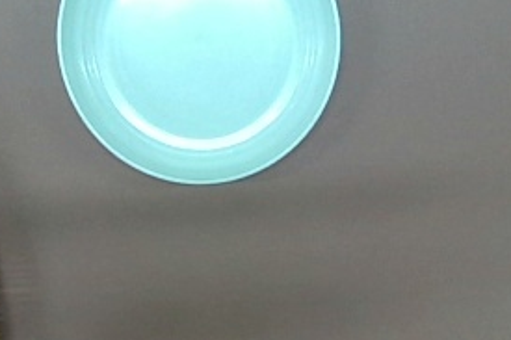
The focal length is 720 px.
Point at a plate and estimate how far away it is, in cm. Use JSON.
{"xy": [199, 30], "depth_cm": 52.1}
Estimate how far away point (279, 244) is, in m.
0.565
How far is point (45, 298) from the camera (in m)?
0.580
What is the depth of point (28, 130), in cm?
54.5
